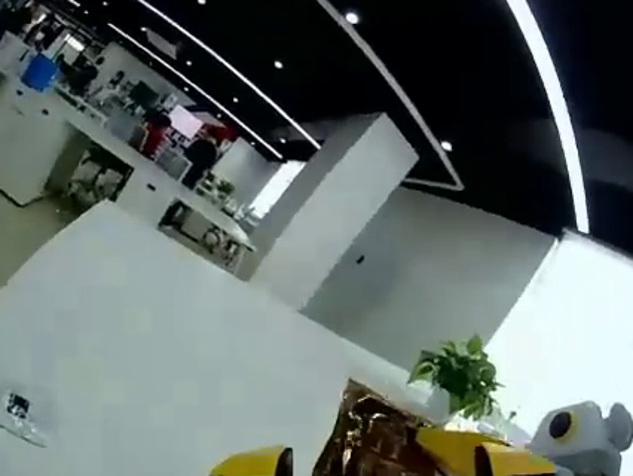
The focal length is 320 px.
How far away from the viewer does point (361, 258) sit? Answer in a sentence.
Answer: The distance between the lens and point (361, 258) is 3.73 m.
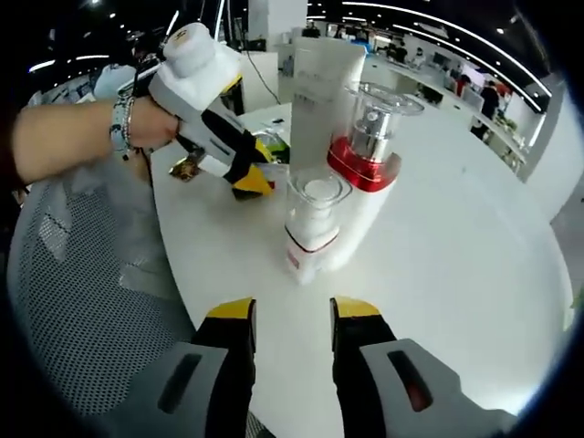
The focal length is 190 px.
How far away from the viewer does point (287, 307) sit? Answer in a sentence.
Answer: The distance between the lens and point (287, 307) is 0.17 m.
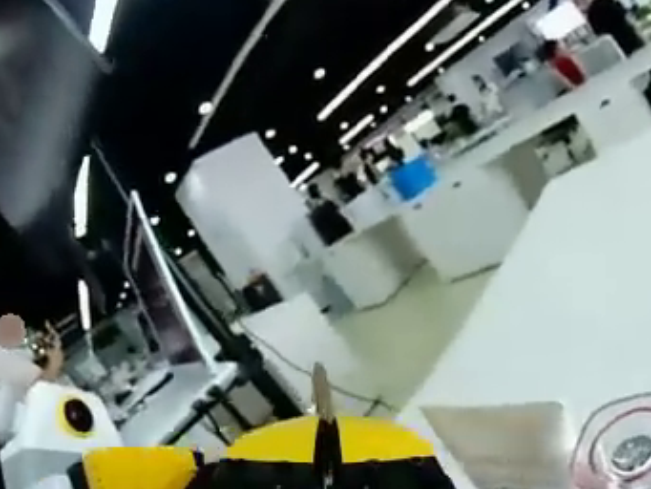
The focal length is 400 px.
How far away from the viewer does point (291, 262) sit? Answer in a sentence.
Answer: The distance between the lens and point (291, 262) is 4.51 m.
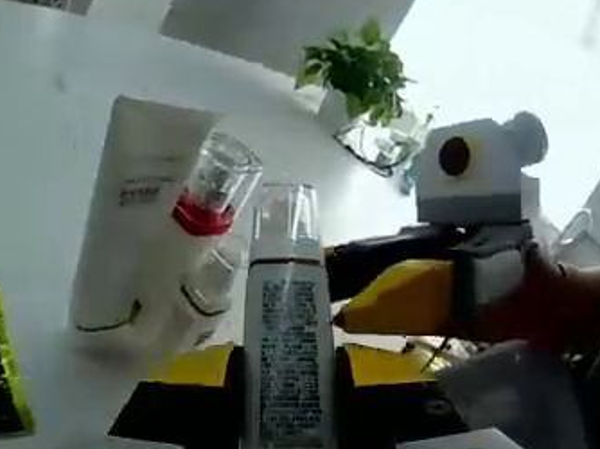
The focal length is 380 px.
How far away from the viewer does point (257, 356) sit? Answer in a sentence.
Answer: The distance between the lens and point (257, 356) is 0.11 m.
